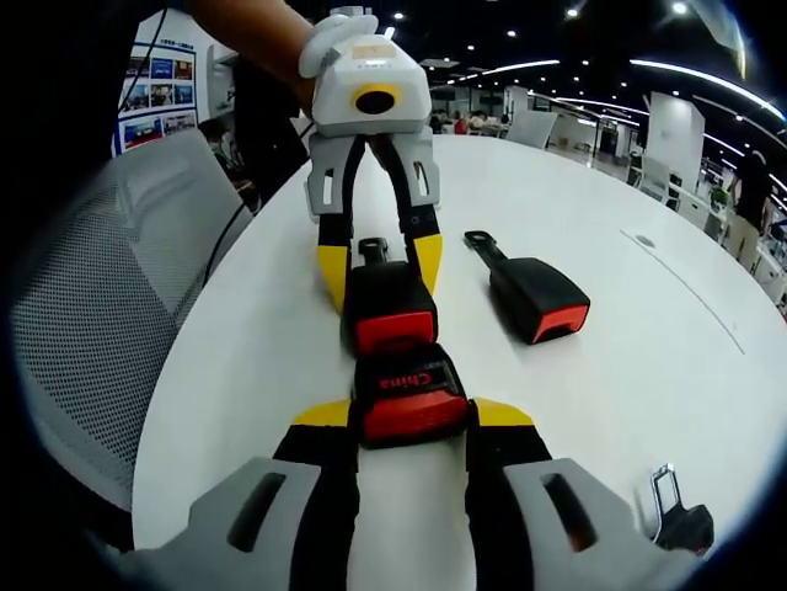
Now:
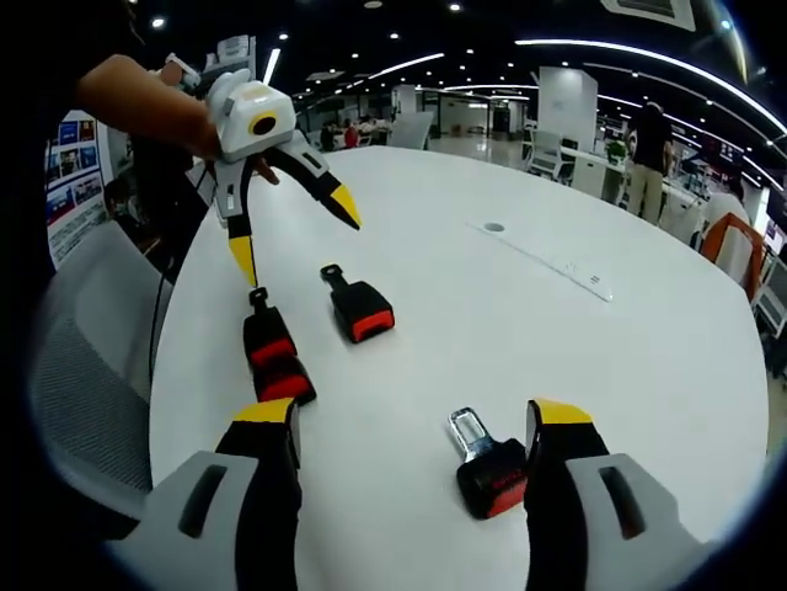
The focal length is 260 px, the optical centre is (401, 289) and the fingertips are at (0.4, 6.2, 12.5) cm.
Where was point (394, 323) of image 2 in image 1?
[581, 326]
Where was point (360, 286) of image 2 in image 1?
[535, 264]
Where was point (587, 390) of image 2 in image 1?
out of view
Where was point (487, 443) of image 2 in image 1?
out of view
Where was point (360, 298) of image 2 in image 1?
[547, 282]
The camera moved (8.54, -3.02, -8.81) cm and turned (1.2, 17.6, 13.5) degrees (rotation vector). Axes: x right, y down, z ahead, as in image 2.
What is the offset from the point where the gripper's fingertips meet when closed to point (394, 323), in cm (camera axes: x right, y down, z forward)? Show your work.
Match in image 1: (581, 326)
Lens distortion: too large to triangulate
Depth ≈ 27.0 cm
Right of the camera = (x - centre x) * depth / focal length = (394 - 401) * 27.0 / 260 = -0.7 cm
Down from the camera = (y - centre y) * depth / focal length = (323 - 289) * 27.0 / 260 = 3.5 cm
From the fingertips = (right, down, depth) - fingertips = (-0.7, 3.5, 27.0) - (0.4, 6.2, 12.5) = (-1.1, -2.7, 14.5) cm
Would closing now pinch that exact spot? no
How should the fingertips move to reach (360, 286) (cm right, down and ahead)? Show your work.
Match in image 1: (535, 264)
Lens distortion: too large to triangulate
Depth ≈ 29.0 cm
Right of the camera = (x - centre x) * depth / focal length = (360 - 401) * 29.0 / 260 = -4.6 cm
Down from the camera = (y - centre y) * depth / focal length = (286 - 289) * 29.0 / 260 = -0.3 cm
From the fingertips = (right, down, depth) - fingertips = (-4.6, -0.3, 29.0) - (0.4, 6.2, 12.5) = (-5.0, -6.5, 16.5) cm
Would closing now pinch that exact spot? no
